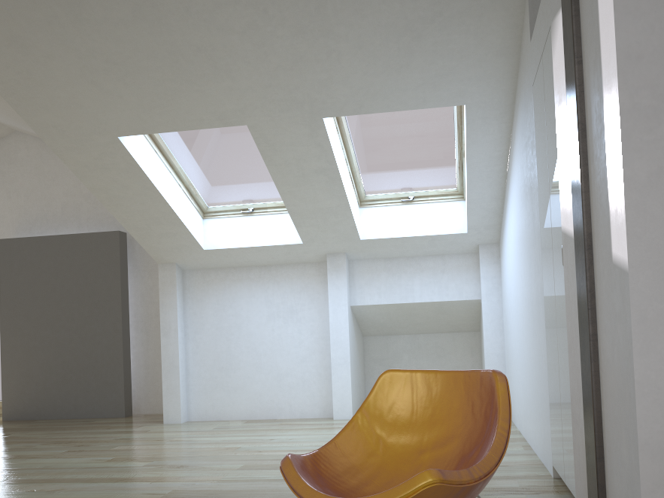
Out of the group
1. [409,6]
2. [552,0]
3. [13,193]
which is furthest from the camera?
[13,193]

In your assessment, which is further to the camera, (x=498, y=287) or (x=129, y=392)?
(x=129, y=392)

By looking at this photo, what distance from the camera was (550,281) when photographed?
11.4 feet

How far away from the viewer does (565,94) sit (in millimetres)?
1947

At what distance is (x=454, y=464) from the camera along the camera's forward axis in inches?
84.7

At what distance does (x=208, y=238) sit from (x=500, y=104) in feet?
11.1

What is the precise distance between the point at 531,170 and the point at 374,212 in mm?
2704

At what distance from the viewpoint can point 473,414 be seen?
2.22 m

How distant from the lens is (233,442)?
5.52 metres

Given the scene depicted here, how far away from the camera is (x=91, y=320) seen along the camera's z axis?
26.7 feet

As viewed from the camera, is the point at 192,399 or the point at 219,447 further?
the point at 192,399

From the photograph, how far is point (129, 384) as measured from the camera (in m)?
8.10

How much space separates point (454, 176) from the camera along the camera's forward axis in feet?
20.9

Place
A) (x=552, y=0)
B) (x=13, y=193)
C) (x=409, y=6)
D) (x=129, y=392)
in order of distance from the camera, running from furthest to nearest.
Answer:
(x=13, y=193)
(x=129, y=392)
(x=409, y=6)
(x=552, y=0)

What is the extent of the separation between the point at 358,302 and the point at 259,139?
7.65 ft

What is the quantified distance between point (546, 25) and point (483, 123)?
1789mm

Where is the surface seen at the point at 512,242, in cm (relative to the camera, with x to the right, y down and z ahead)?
(147, -5, 539)

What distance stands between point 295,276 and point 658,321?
6.00 metres

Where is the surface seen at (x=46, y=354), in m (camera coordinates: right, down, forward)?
(-3.48, 1.29, 8.19)

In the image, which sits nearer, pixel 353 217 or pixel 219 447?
pixel 219 447

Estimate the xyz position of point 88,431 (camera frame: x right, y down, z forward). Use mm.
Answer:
(-2480, 1857, 6758)

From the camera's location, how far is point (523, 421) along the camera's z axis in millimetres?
5101

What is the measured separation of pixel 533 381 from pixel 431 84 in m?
2.16
